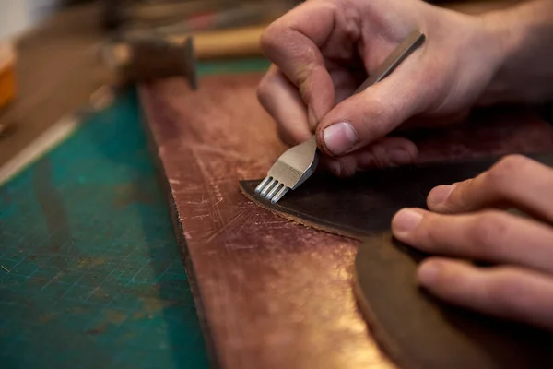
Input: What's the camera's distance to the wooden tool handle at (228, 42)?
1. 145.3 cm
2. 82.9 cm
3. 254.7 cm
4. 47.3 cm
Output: 2.
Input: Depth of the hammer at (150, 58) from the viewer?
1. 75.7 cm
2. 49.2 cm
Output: 1.
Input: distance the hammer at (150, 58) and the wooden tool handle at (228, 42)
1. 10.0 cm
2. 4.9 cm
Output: 1.
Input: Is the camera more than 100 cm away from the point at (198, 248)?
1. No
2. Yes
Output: 1.
